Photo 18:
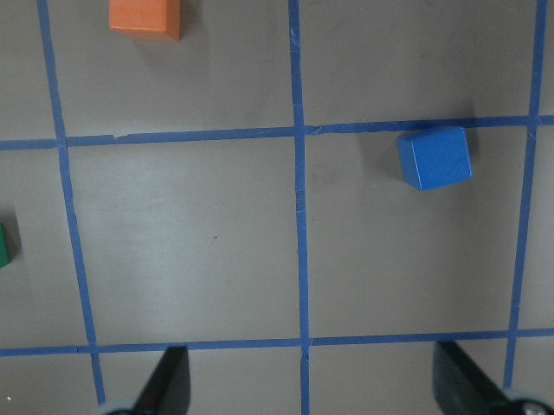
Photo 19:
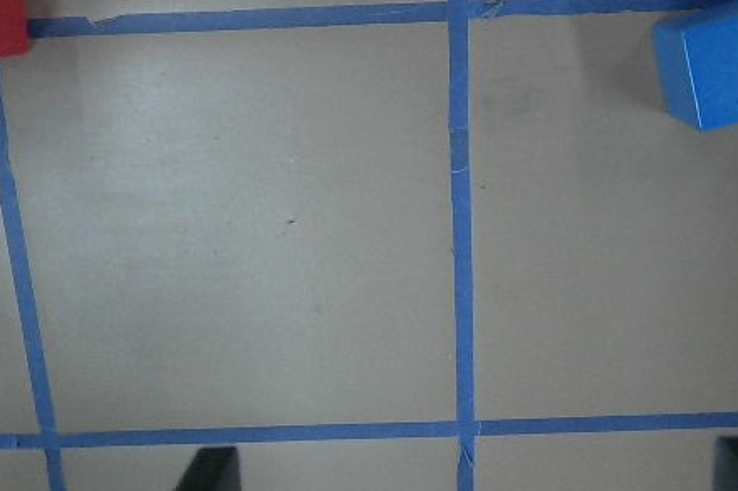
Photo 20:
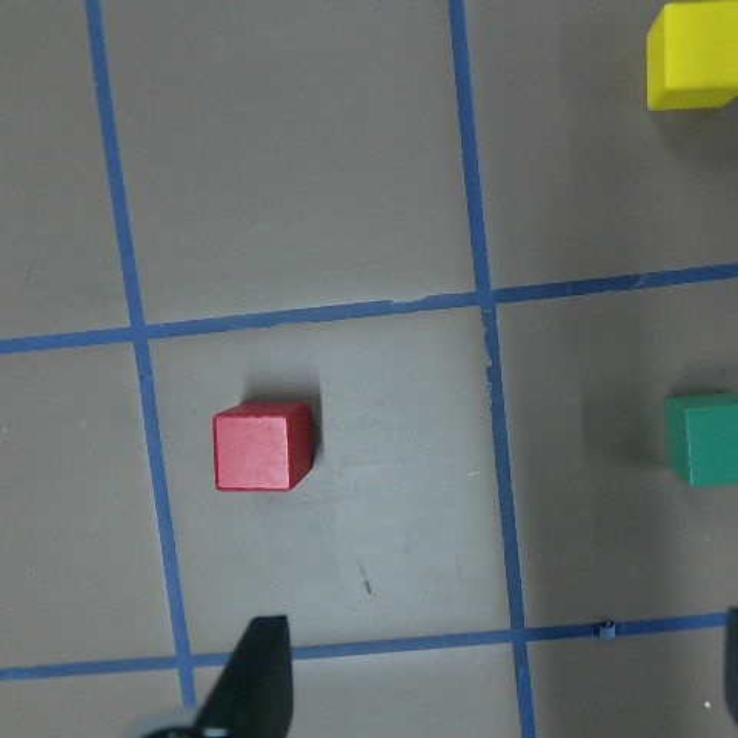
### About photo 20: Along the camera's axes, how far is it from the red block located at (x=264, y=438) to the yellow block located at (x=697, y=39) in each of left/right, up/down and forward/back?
10.1 inches right, 9.1 inches up, 1.3 inches back

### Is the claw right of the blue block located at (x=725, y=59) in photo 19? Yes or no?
no

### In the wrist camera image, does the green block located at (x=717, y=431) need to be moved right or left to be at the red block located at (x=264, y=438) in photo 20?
left

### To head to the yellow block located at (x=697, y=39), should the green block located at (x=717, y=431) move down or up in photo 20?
up

